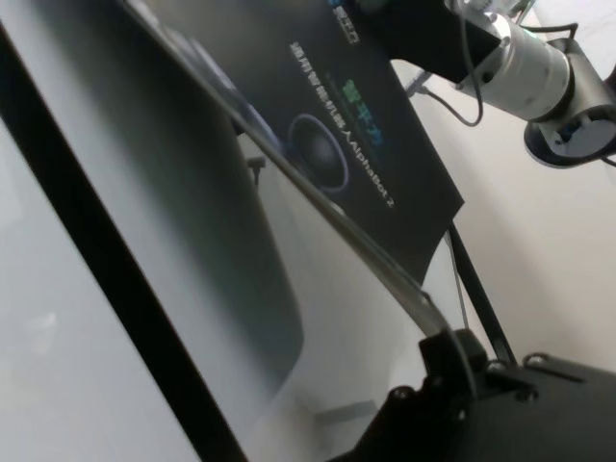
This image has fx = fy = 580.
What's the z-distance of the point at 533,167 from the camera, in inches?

52.7

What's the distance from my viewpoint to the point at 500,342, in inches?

52.8

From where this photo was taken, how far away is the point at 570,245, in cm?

133.1

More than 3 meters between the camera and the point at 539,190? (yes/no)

No.

